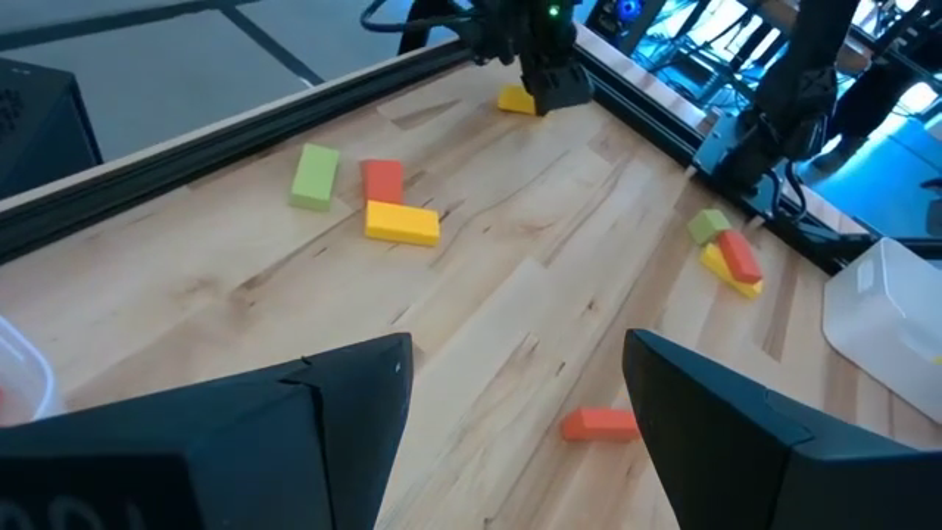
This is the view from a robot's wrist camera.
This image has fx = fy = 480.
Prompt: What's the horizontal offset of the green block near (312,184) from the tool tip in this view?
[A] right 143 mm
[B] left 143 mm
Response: B

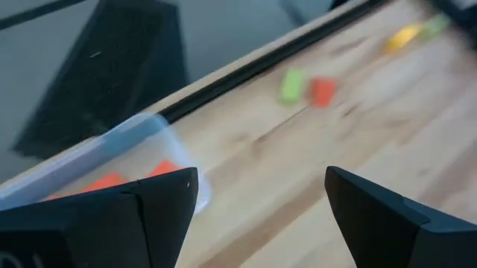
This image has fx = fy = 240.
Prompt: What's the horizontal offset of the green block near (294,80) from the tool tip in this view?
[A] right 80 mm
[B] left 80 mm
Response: A

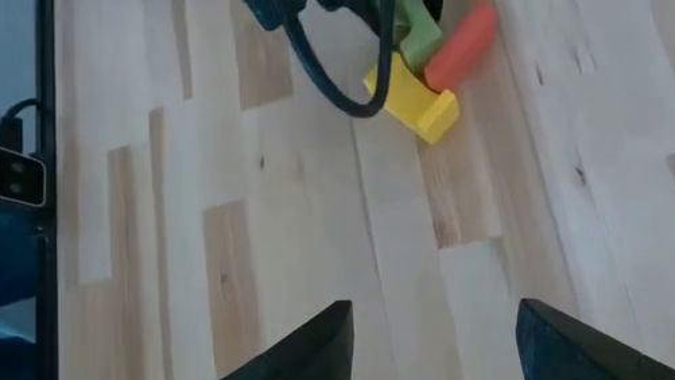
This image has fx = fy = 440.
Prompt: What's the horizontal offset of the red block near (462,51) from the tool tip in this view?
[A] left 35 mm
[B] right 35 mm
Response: B

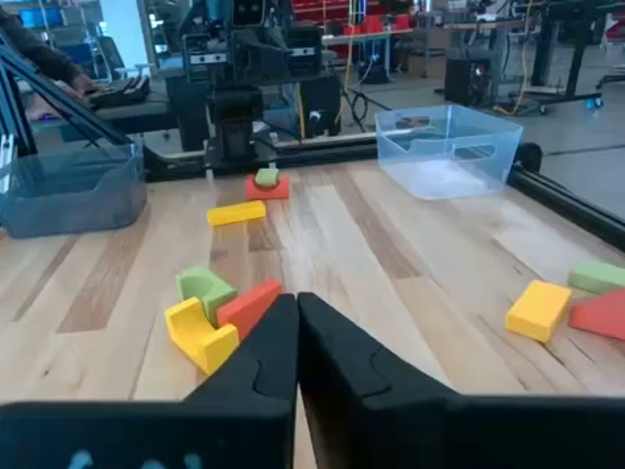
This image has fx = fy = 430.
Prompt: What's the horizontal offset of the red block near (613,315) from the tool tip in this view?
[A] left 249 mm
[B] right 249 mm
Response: B

